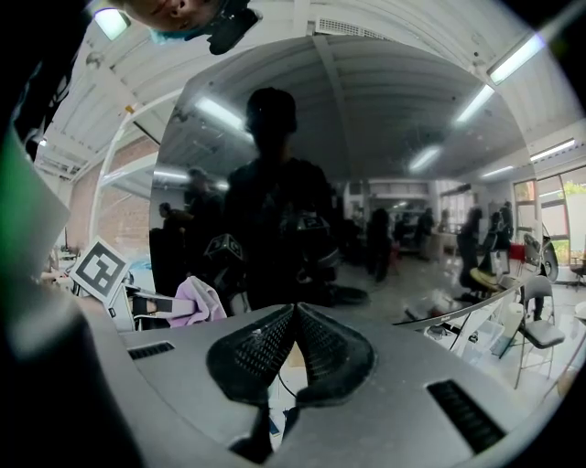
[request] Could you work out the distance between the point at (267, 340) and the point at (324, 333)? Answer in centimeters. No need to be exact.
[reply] 4 cm
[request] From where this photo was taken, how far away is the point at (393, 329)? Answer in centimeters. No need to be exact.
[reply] 6 cm
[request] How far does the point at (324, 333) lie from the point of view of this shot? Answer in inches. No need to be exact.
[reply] 3 in
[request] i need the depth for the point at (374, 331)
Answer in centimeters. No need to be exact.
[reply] 6 cm
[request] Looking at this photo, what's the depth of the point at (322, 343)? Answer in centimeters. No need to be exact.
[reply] 7 cm
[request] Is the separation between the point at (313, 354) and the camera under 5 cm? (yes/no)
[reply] No
